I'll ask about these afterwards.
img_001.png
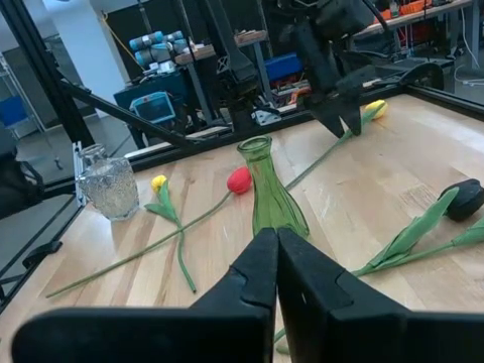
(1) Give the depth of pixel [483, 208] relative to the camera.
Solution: 32.6cm
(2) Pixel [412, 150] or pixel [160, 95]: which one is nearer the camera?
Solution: Pixel [412, 150]
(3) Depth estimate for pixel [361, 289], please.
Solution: 6.4cm
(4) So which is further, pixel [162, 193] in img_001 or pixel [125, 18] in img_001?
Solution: Pixel [125, 18] in img_001
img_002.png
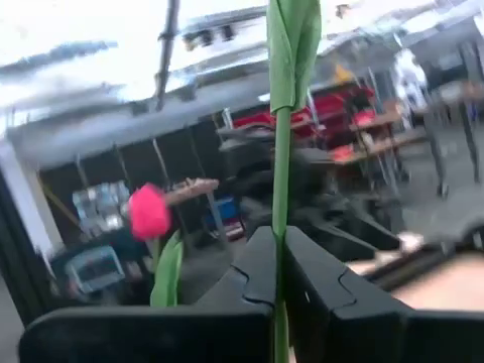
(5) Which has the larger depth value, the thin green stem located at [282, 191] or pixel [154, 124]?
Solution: Pixel [154, 124]
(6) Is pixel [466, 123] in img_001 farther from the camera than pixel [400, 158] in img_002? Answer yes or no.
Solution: No
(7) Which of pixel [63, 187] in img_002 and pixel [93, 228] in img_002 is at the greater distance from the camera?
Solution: Pixel [63, 187] in img_002
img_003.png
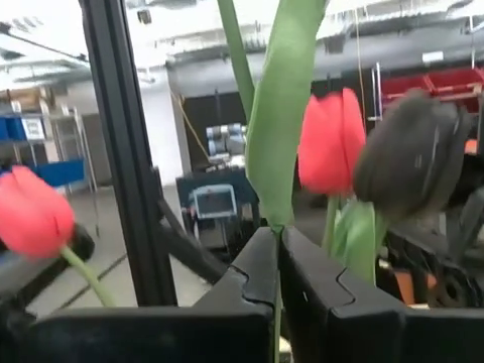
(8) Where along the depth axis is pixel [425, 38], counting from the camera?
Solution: 367.5cm
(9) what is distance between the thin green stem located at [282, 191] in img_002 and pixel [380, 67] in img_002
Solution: 487.9cm
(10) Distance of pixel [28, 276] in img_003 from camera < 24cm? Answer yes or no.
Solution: No
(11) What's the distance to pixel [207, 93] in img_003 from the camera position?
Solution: 427.5cm
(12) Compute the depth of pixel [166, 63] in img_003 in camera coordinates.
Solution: 433.2cm
